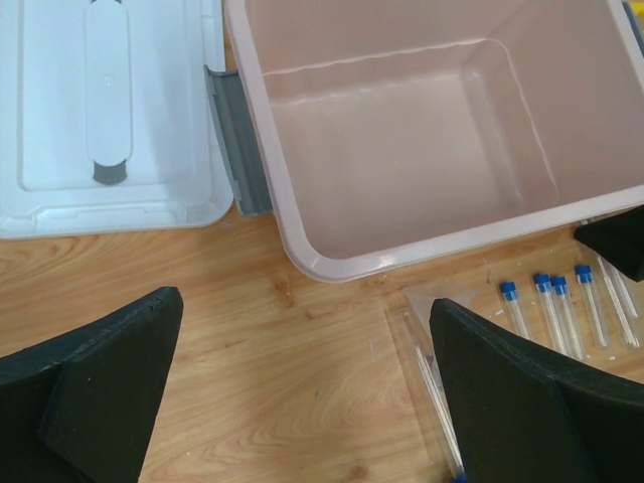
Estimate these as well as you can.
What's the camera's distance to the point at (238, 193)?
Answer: 26.6 centimeters
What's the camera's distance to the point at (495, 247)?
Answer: 43.8 centimeters
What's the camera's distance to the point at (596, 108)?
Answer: 35.6 centimeters
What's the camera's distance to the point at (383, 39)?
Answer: 38.7 centimeters
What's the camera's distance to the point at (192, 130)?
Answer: 40.3 centimeters
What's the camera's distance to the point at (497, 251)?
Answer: 43.7 centimeters
